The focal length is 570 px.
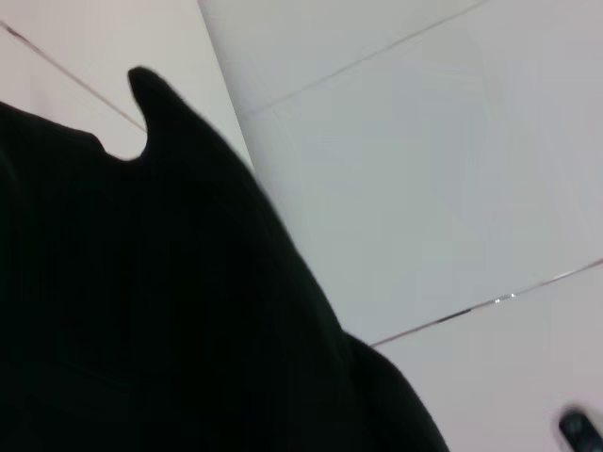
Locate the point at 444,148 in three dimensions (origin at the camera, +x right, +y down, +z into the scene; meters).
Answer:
(0.193, -0.105, 0.745)

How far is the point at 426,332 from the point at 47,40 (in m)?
0.531

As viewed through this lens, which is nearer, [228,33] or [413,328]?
[413,328]

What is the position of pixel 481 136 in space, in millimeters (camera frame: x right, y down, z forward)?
(237, -119, 733)

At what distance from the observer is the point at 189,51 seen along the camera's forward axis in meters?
0.711

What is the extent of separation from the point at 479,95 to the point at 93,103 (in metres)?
0.514

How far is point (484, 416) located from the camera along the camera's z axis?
0.680 meters

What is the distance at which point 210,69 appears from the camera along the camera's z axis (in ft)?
2.567

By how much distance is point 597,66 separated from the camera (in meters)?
0.705

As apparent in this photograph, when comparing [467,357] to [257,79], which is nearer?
[467,357]

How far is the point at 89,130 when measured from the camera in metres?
0.378

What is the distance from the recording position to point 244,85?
2.780 ft

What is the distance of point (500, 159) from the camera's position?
2.367ft

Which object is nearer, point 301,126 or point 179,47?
point 179,47

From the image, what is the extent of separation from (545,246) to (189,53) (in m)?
0.488

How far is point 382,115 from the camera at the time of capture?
0.778 m

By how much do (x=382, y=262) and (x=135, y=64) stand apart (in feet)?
1.291

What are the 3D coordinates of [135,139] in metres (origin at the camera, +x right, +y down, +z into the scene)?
(-0.124, -0.070, 0.446)

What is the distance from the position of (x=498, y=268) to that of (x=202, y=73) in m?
0.440

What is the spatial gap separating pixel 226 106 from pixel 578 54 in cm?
45.2

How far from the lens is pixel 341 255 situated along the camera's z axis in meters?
0.760
